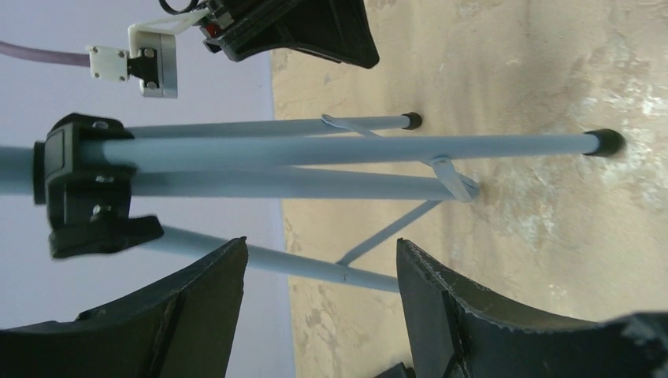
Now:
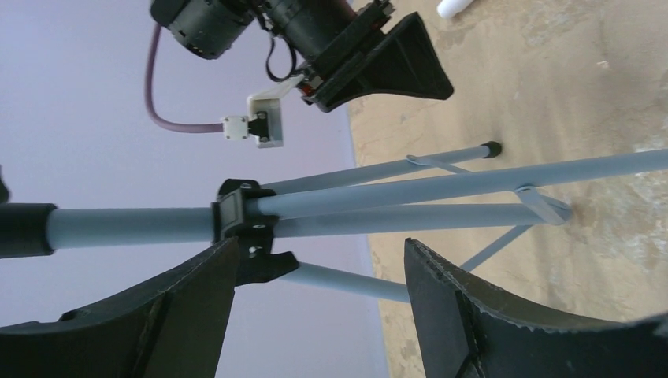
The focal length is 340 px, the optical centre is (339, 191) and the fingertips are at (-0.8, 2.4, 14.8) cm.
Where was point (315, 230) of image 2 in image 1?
[191, 190]
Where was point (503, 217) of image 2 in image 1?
[416, 191]
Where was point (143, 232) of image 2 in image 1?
out of view
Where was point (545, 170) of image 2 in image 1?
[462, 143]
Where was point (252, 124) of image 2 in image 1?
[133, 63]
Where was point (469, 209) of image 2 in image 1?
[382, 179]
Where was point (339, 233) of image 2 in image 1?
[228, 196]
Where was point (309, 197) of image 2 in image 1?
[181, 145]
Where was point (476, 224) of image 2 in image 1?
[388, 195]
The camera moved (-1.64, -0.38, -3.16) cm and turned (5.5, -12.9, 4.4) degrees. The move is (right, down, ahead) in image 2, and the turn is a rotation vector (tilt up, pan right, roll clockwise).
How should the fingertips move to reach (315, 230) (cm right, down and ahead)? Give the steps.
Same point in image 1: (191, 190)
Lens distortion: small
Without the rotation = (191, 190) rotated by (-5.5, 12.9, -4.4) degrees = (276, 230)
Shift in x = 276 − 315 = -39 px
Pixels from centre = 276 − 339 = -63 px
Depth = (focal length × move right − pixels from centre × move ahead) ÷ shift = (340 × (-1.64) − (-63) × (-3.16)) ÷ (-39) = (-557.6 − 199.08) ÷ (-39) = -756.68 ÷ (-39) = 19.4 cm
Right of the camera = (x − centre x) × depth ÷ focal length = (315 − 339) × 19.4 ÷ 340 = -1.4 cm
Down from the camera = (y − centre y) × depth ÷ focal length = (230 − 191) × 19.4 ÷ 340 = 2.2 cm
Offset = (right, down, depth) − fingertips = (-1.4, 2.2, 19.4) − (-0.8, 2.4, 14.8) = (-0.6, -0.2, 4.6) cm
Would the fingertips close on that exact spot? no
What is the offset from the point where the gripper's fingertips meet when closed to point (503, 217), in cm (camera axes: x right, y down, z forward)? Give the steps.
Same point in image 1: (416, 191)
Lens distortion: small
Without the rotation = (416, 191) rotated by (-5.5, 12.9, -4.4) degrees = (504, 216)
Shift in x = 504 − 503 = 1 px, too small to triangulate
Depth by eye ≈ 26.8 cm
Right of the camera ≈ 13.1 cm
Down from the camera ≈ 2.1 cm
Offset = (right, down, depth) − fingertips = (13.1, 2.1, 26.8) − (-0.8, 2.4, 14.8) = (13.9, -0.3, 12.0) cm
Would the fingertips close on that exact spot? no
